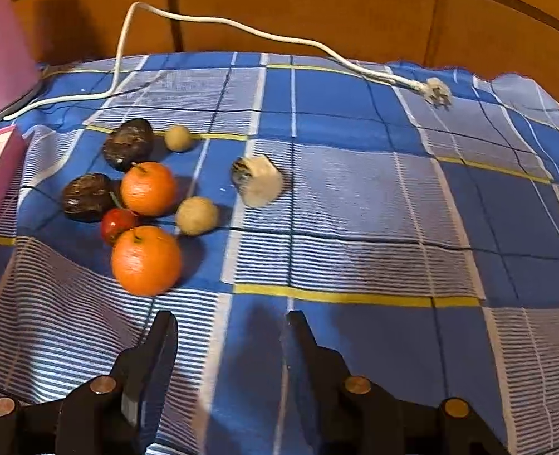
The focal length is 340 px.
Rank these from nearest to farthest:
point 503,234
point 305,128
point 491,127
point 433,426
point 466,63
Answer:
point 433,426 < point 503,234 < point 305,128 < point 491,127 < point 466,63

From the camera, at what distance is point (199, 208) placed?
210 millimetres

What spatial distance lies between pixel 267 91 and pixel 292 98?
31 millimetres

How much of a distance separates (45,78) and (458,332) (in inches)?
22.16

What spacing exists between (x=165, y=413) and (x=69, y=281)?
0.319 feet

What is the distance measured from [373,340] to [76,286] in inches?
6.88

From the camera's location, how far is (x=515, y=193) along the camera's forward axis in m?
0.275

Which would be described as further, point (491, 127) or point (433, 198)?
point (491, 127)

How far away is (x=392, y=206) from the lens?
0.823 feet

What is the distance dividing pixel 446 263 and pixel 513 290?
0.197ft

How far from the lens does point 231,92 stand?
0.355 meters

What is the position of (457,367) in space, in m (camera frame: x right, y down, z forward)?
(0.105, 0.078, 0.166)

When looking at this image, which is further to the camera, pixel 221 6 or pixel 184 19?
pixel 221 6

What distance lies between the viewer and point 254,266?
20.8cm

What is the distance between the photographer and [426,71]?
0.431m

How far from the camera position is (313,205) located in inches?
9.72

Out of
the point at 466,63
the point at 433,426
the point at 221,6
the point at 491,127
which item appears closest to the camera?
the point at 433,426

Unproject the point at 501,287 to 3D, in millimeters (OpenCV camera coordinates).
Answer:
(161, 42, 206)

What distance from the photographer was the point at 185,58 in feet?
1.354

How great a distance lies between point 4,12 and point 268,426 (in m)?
0.497

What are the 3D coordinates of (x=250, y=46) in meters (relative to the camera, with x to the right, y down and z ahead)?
(-0.034, -0.259, 0.442)

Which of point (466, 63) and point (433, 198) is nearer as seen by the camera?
point (433, 198)

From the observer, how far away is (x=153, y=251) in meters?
0.172
